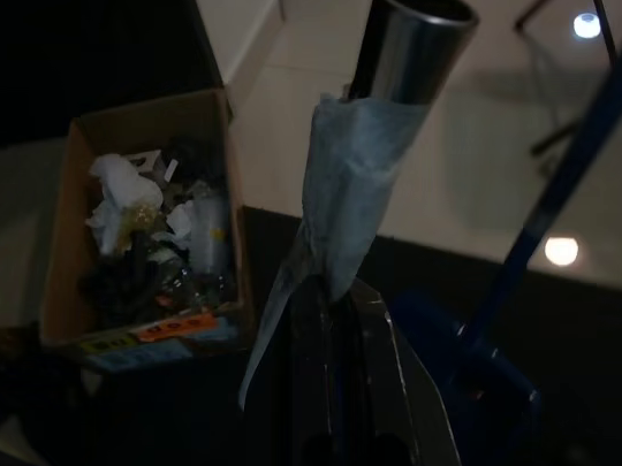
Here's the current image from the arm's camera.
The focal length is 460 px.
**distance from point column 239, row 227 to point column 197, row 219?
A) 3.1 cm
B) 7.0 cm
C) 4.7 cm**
B) 7.0 cm

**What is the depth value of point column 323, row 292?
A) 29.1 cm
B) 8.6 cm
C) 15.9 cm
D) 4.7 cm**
B) 8.6 cm

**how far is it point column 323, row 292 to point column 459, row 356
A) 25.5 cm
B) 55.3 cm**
B) 55.3 cm

